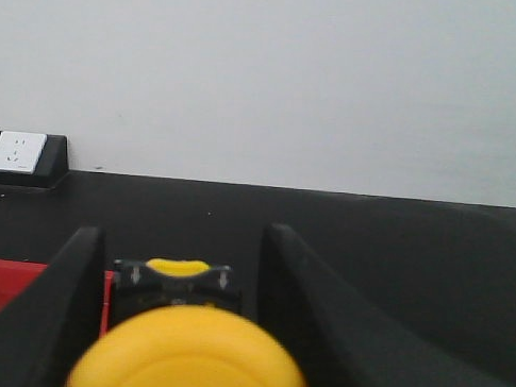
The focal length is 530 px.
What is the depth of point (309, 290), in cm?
8.9
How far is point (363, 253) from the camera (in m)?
0.731
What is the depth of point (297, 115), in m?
0.893
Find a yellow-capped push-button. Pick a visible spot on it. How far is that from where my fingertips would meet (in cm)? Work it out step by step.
Where the fingertips would meet: at (184, 267), depth ≈ 12.0 cm
Yellow-capped push-button: at (188, 364), depth ≈ 7.7 cm
Ahead = object depth - fingertip depth = 7.7 - 12.0 = -4.3 cm
Right of the fingertips ≈ 0.1 cm
Down from the fingertips ≈ 0.3 cm
Total distance = sqrt(ahead^2 + right^2 + down^2) = sqrt((-4.3)^2 + 0.1^2 + 0.3^2) = 4.3 cm
